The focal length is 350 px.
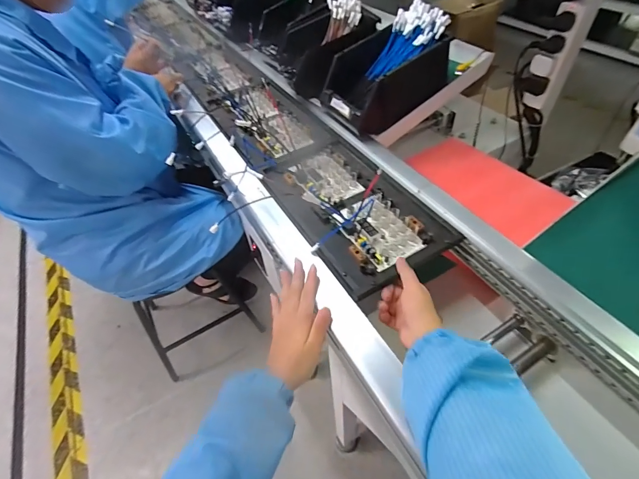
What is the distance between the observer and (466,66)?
75.0 centimetres

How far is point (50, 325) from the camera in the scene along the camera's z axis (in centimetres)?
133.6

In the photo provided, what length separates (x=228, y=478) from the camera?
354 millimetres

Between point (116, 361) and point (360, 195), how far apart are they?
1.121m

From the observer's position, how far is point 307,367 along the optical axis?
41.4 cm

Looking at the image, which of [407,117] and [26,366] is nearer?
[407,117]

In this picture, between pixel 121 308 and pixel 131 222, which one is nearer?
pixel 131 222

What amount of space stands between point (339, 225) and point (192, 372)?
0.987 meters

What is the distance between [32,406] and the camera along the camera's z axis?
1.124 meters

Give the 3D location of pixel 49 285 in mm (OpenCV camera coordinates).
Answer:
(-1124, 191, 1437)

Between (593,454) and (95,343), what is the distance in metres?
1.464

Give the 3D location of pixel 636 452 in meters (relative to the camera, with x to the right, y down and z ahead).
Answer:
(0.381, 0.255, 0.415)

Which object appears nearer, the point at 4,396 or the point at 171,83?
the point at 171,83

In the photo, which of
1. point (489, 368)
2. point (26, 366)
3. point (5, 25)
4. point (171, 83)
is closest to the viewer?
point (489, 368)

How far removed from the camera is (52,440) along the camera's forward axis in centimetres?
106.8

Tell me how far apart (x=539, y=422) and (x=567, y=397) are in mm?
248

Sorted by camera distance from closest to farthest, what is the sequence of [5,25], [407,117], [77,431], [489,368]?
[489,368] → [5,25] → [407,117] → [77,431]

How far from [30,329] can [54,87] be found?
1147 mm

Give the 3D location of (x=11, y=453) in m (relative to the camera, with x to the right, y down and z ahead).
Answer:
(-0.946, 0.659, 1.063)

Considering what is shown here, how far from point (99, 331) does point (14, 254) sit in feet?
2.056

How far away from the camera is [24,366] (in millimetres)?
1223

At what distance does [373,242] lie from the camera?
1.726 ft

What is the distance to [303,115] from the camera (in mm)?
783
